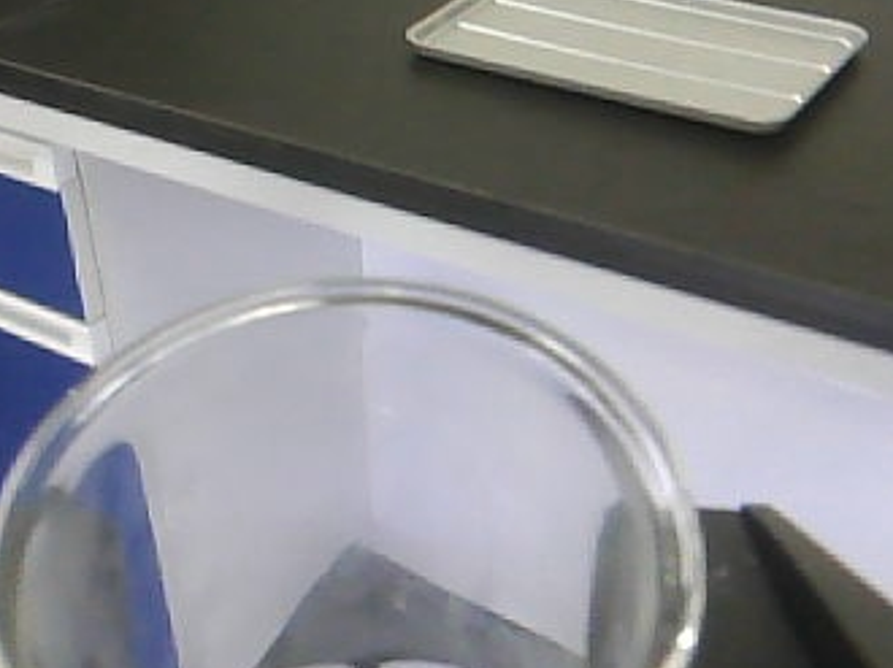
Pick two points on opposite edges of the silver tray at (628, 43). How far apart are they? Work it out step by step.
Real size ≈ 23.7 cm
Edges: (442, 8), (827, 82)
Size in the image = √((827 - 442)² + (82 - 8)²) = 392 px
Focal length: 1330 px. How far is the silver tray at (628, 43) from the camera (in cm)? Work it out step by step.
Distance = focal length · real size / size in the image = 1330 · 23.7 / 392 = 80.4 cm
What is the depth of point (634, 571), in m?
0.104
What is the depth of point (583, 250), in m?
0.643
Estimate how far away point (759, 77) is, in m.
0.738
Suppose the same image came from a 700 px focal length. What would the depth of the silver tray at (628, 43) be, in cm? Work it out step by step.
Distance = focal length · real size / size in the image = 700 · 23.7 / 392 = 42.3 cm
